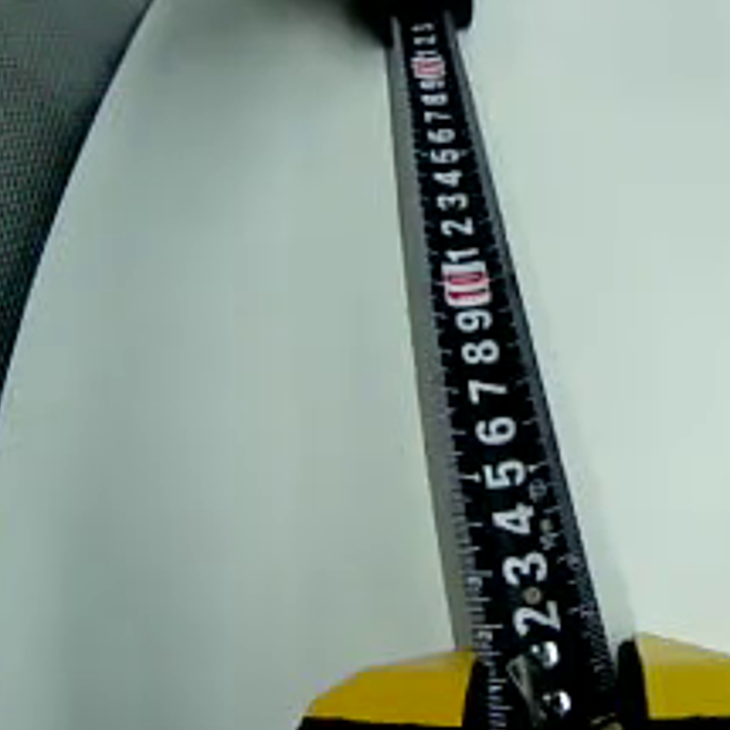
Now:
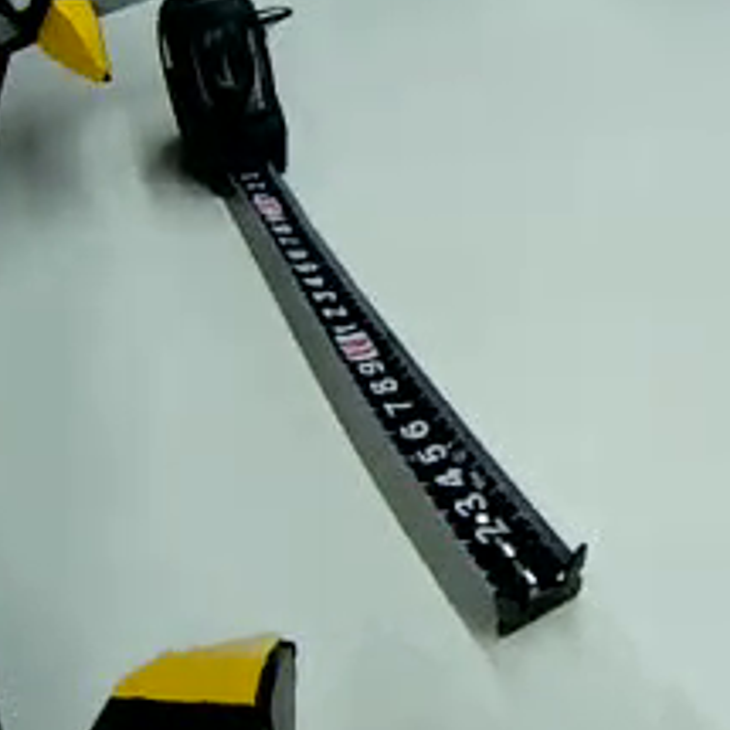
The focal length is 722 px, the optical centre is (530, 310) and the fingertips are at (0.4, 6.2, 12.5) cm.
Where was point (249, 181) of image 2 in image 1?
[418, 33]
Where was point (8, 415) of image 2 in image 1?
[81, 272]
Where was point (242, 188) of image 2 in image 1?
[405, 40]
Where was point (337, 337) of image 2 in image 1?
[445, 265]
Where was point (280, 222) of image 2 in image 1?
[436, 90]
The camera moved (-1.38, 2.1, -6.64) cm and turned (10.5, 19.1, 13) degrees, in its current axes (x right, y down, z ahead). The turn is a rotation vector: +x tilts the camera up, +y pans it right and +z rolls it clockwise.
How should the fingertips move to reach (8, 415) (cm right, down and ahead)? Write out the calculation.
Match in image 1: (81, 272)
Lens distortion: too large to triangulate
Estimated depth ≈ 20.9 cm
Right of the camera ≈ -18.8 cm
Down from the camera ≈ 3.8 cm
Offset = (right, down, depth) − fingertips = (-18.8, 3.8, 20.9) − (0.4, 6.2, 12.5) = (-19.2, -2.4, 8.4) cm
Between the fingers? no
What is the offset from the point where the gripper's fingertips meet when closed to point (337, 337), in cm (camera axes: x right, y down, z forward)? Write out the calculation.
Match in image 1: (445, 265)
Lens distortion: small
Corrected for the turn = (445, 265) rotated by (-10.5, -19.1, -13) degrees = (187, 453)
Shift in x = 187 − 337 = -150 px
Pixels from centre = 187 − 530 = -343 px
Depth = (focal length × move right − pixels from centre × move ahead) ÷ shift = (722 × (-1.38) − (-343) × (-6.64)) ÷ (-150) = (-996.36 − 2277.52) ÷ (-150) = -3273.88 ÷ (-150) = 21.8 cm
Right of the camera ≈ -6.0 cm
Down from the camera ≈ 0.9 cm
Offset = (right, down, depth) − fingertips = (-6.0, 0.9, 21.8) − (0.4, 6.2, 12.5) = (-6.4, -5.3, 9.3) cm
Between the fingers? no
